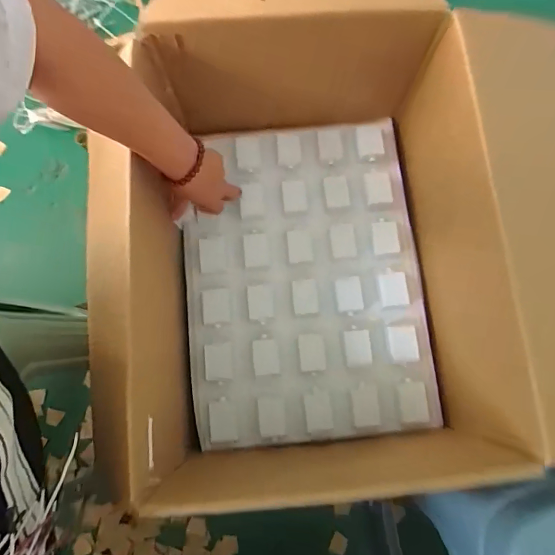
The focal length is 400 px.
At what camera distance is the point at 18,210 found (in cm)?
99.3

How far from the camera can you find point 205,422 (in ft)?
1.87

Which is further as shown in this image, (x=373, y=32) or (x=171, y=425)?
(x=171, y=425)

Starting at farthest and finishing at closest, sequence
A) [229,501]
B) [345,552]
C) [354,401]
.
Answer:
[345,552], [354,401], [229,501]

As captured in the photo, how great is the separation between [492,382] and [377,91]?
43.9 centimetres

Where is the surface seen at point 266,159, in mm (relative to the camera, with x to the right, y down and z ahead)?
(-18, -192, 650)

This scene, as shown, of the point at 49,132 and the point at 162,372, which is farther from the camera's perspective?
the point at 49,132

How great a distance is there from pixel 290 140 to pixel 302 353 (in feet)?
1.13

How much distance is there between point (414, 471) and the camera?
403 millimetres

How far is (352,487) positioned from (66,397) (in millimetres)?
708

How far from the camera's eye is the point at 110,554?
797 mm

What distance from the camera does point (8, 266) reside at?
39.62 inches

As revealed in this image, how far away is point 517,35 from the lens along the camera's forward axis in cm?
51.8

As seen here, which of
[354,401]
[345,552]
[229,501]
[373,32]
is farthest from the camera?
[345,552]

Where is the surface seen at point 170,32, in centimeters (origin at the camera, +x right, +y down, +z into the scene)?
(-12.8, -29.2, 47.5)

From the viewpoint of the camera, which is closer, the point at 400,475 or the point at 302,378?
the point at 400,475

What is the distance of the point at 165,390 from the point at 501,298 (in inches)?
19.11

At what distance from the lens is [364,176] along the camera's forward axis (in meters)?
0.62

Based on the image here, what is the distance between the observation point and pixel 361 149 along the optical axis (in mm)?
644

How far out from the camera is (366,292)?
612mm

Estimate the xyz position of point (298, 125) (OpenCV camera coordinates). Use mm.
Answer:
(36, -263, 687)

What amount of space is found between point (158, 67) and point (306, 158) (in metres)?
0.25

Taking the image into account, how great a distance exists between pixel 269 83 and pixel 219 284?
309 mm
